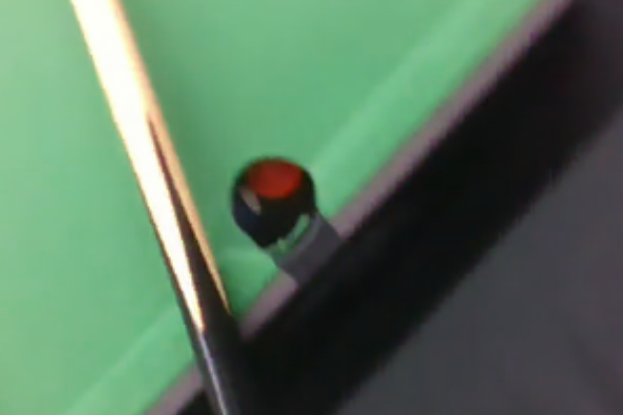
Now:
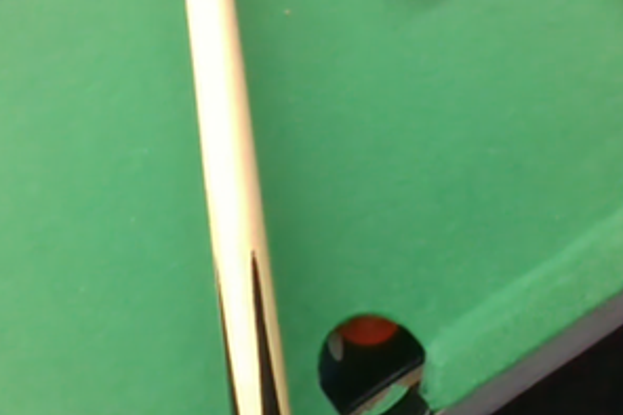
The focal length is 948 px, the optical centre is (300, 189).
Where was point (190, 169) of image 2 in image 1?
[89, 69]
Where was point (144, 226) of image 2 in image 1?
[62, 122]
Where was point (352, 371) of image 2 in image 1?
[268, 216]
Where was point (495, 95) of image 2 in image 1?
out of view
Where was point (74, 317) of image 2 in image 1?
[23, 205]
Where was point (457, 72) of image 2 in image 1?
out of view
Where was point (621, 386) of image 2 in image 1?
[501, 188]
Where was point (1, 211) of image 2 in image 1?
out of view
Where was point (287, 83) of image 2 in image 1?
out of view
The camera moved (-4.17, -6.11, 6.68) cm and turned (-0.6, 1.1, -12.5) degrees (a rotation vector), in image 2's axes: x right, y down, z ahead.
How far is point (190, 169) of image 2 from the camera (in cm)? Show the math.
Same point in image 1: (89, 69)
Lens distortion: small
With the camera's turn undone = (89, 69) rotated by (0.6, -1.1, 12.5) degrees = (102, 13)
Disparity in y = 13 − 169 = -156 px
Pixels from centre = 13 − 189 = -176 px
Depth = (focal length × move down − pixels from centre × move ahead) / disparity = (948 × (-6.11) − (-176) × 6.68) / (-156) = (-5792.28 − (-1175.68)) / (-156) = -4616.6 / (-156) = 29.6 cm
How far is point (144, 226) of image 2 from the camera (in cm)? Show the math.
Same point in image 1: (62, 122)
Lens distortion: small
With the camera's turn undone = (62, 122) rotated by (0.6, -1.1, 12.5) degrees = (64, 60)
Disparity in y = 60 − 226 = -166 px
Pixels from centre = 60 − 189 = -129 px
Depth = (focal length × move down − pixels from centre × move ahead) / disparity = (948 × (-6.11) − (-129) × 6.68) / (-166) = (-5792.28 − (-861.72)) / (-166) = -4930.56 / (-166) = 29.7 cm
